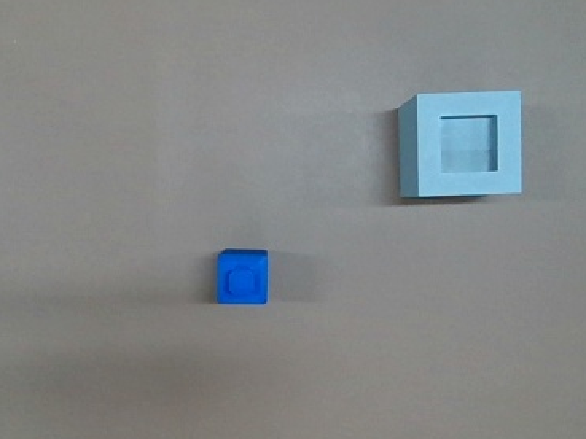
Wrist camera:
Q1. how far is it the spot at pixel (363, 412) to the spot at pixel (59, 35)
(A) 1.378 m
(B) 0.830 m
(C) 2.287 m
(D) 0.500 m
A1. D

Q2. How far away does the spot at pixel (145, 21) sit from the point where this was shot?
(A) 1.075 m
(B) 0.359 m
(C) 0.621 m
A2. C

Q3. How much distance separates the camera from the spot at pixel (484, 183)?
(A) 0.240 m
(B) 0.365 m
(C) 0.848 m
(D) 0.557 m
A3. D

